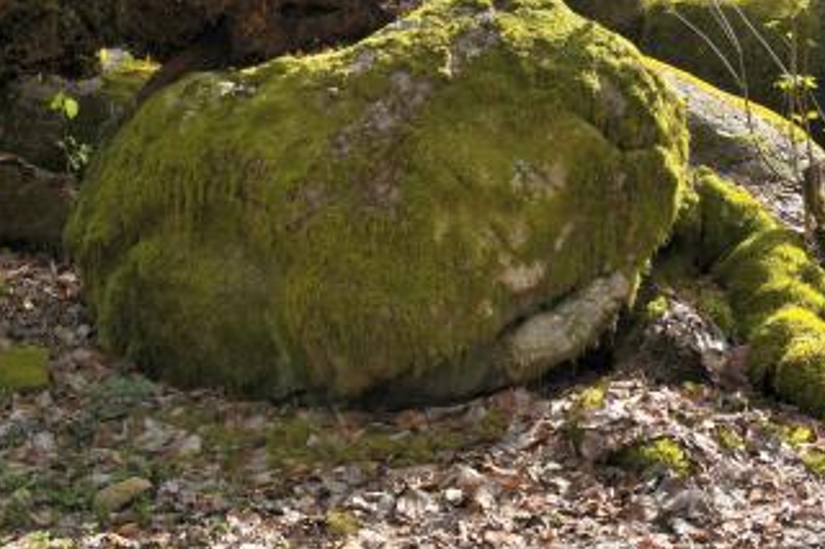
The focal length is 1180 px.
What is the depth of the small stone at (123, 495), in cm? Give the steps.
Edges: (96, 511), (150, 480)
True span ≈ 22.1 cm
Apparent span = sqrt((150 - 96)^2 + (511 - 480)^2) = 62 px
Depth = focal length * true span / apparent span = 1180 * 22.1 / 62 = 420.6 cm
